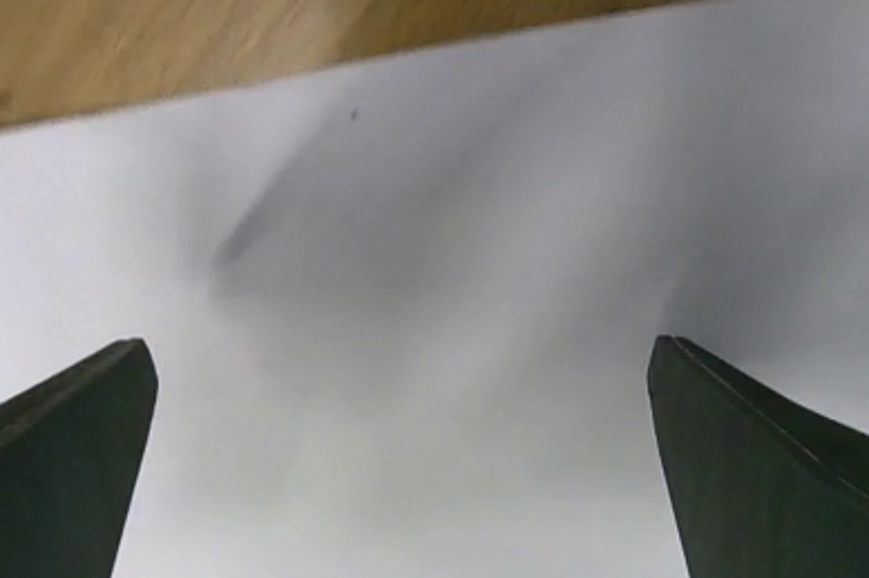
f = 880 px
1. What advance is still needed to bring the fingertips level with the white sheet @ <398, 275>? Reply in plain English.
Around 1.6 cm forward.
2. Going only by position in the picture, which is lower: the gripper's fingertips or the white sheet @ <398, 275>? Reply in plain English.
The gripper's fingertips are lower in the picture.
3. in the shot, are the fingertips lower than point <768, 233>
Yes.
